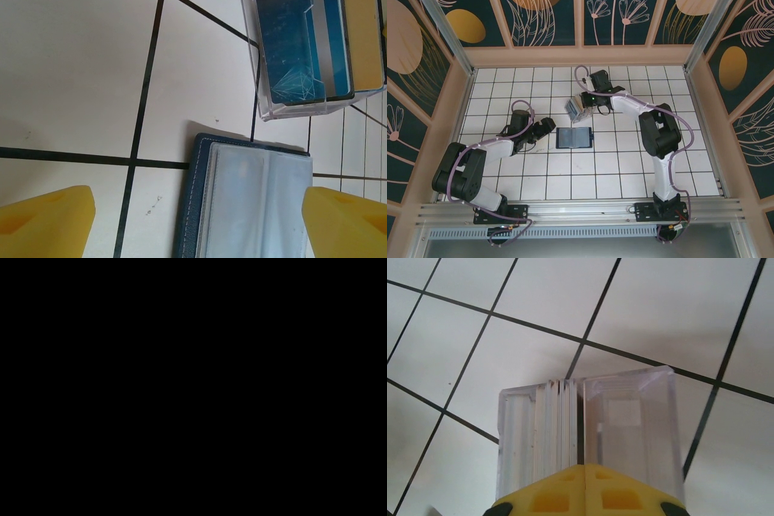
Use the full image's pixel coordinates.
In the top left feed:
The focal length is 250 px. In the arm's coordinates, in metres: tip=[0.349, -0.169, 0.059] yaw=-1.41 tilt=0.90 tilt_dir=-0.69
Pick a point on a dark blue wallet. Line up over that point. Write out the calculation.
Dark blue wallet: pixel (196, 199)
Where the gripper would land: (132, 178)
Offset right in the image ≈ 0.038 m
Offset up in the image ≈ -0.017 m
Image right, in the arm's axes = (cos(yaw), sin(yaw)) = (cos(-1.41), sin(-1.41)) = (0.160, -0.987)
Image up, in the arm's axes = (-sin(yaw), cos(yaw)) = (0.987, 0.160)
Move = offset right × image right + offset up × image up = 0.038 × (0.160, -0.987) + (-0.017) × (0.987, 0.160) = (-0.011, -0.040) m
New position = tip + move = (0.349, -0.169) + (-0.011, -0.040) = (0.338, -0.209) m
Length of the move = √((-0.011)² + (-0.040)²) = 0.041 m
Already lined up (within 0.02 m)? 0.041 ≥ 0.02, so no
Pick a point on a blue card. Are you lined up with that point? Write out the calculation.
Blue card: pixel (289, 40)
Where the gripper would land: (132, 178)
Offset right in the image ≈ 0.112 m
Offset up in the image ≈ 0.090 m
Image right, in the arm's axes = (cos(yaw), sin(yaw)) = (cos(-1.41), sin(-1.41)) = (0.160, -0.987)
Image up, in the arm's axes = (-sin(yaw), cos(yaw)) = (0.987, 0.160)
Move = offset right × image right + offset up × image up = 0.112 × (0.160, -0.987) + 0.090 × (0.987, 0.160) = (0.107, -0.096) m
New position = tip + move = (0.349, -0.169) + (0.107, -0.096) = (0.456, -0.265) m
Length of the move = √(0.107² + (-0.096)²) = 0.144 m
Lined up (within 0.02 m)? 0.144 ≥ 0.02, so no
